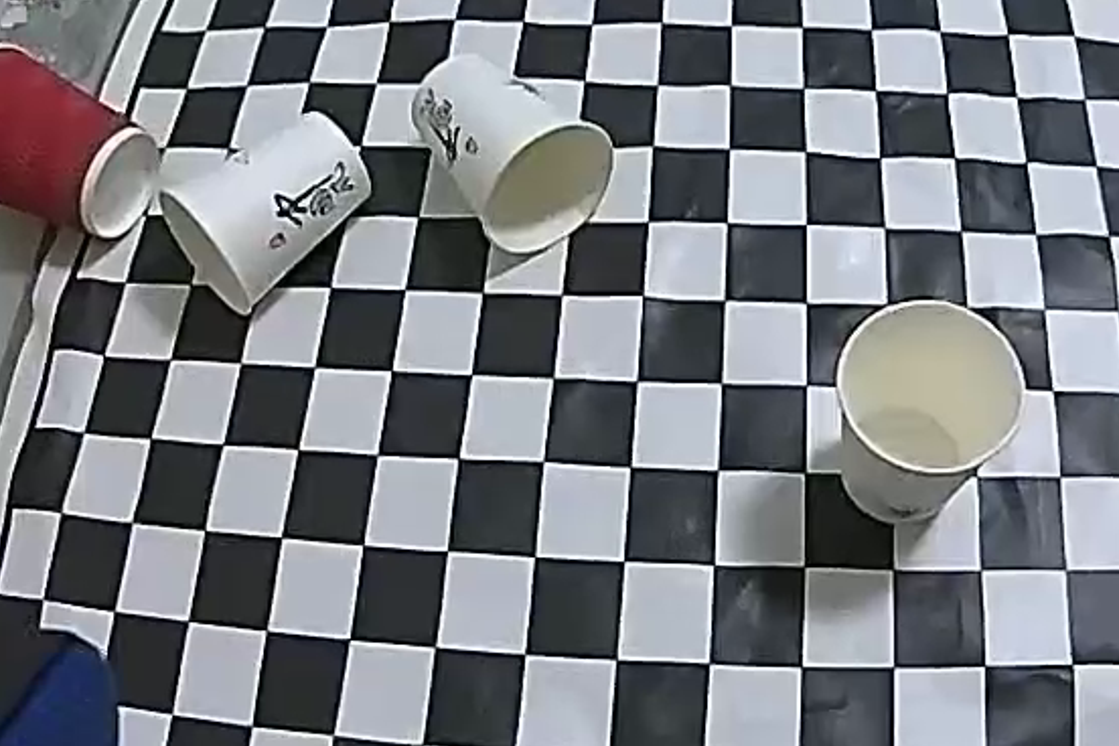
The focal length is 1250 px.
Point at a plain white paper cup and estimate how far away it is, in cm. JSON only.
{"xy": [931, 388], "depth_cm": 44.5}
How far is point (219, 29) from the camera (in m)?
0.659
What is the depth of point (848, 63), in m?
0.616
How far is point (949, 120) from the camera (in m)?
0.594
